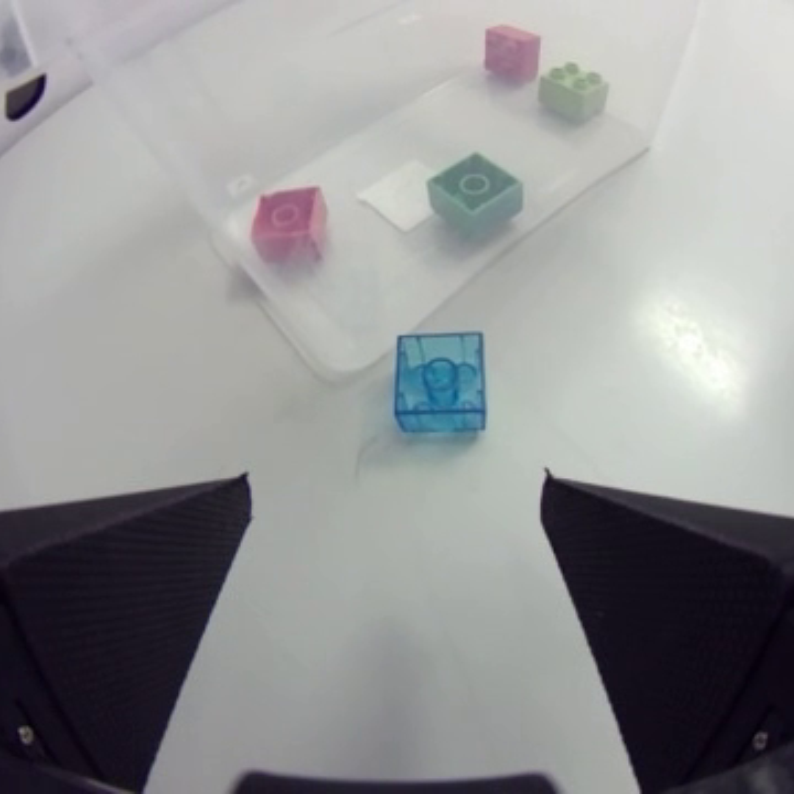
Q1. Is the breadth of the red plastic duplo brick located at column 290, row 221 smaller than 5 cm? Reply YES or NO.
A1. YES

